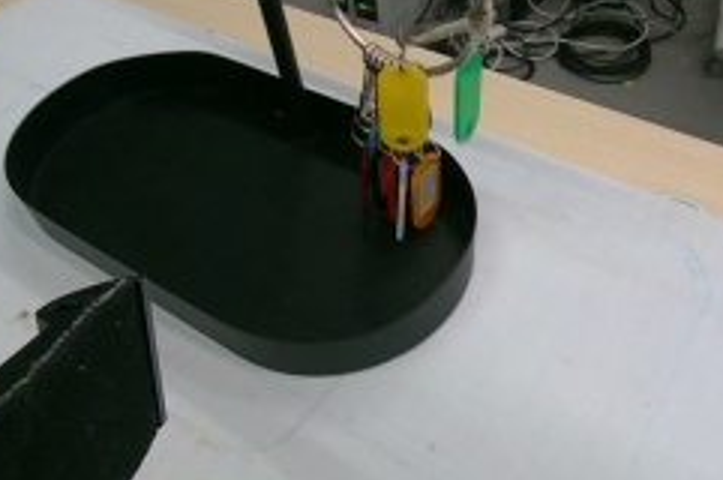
<question>How much jaw opening does the yellow tag near 400,79 require?</question>
<answer>2.2 centimetres</answer>
